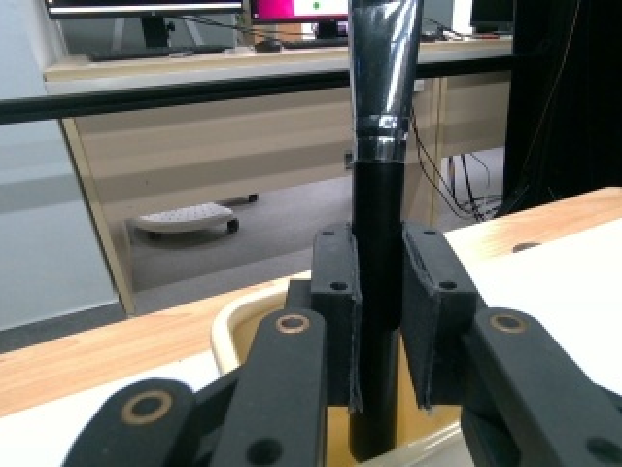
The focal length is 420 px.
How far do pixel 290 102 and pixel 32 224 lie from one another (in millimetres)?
805

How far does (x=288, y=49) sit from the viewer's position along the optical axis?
4.801 feet

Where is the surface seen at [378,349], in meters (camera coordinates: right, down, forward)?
(0.016, 0.027, 0.098)

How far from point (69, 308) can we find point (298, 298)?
4.768 ft

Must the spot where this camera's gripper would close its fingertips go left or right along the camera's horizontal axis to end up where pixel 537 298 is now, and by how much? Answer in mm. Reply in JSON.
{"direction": "right", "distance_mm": 158}

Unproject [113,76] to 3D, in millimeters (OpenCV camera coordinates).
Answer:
(-476, -379, 1043)

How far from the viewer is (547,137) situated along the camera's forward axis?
1317mm

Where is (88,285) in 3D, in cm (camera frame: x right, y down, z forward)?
(-67.2, 15.6, 131.0)

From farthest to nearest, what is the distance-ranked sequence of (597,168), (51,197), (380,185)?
(597,168)
(51,197)
(380,185)

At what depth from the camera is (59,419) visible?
0.807ft

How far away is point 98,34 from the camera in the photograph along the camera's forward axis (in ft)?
5.700

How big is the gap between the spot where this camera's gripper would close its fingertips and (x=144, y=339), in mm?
269

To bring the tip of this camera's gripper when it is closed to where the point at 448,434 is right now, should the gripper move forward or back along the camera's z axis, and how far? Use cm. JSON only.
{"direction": "back", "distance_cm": 3.5}

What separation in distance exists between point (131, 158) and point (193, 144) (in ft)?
0.579

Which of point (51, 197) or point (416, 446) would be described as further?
point (51, 197)

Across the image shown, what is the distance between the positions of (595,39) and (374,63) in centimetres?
149.7

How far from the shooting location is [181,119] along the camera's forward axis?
4.039 feet

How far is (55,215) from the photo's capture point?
119.0 cm

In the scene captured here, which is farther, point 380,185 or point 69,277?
point 69,277

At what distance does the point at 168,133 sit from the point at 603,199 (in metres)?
1.091

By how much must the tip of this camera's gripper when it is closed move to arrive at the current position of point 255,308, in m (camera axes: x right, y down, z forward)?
(-0.035, 0.019, 0.034)

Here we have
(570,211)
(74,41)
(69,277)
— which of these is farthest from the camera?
(74,41)

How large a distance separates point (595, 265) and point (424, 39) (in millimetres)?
1422

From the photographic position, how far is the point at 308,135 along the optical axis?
4.574 feet

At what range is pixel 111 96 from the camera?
85.9cm

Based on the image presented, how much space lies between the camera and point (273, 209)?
6.975ft

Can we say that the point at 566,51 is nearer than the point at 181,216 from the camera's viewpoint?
Yes
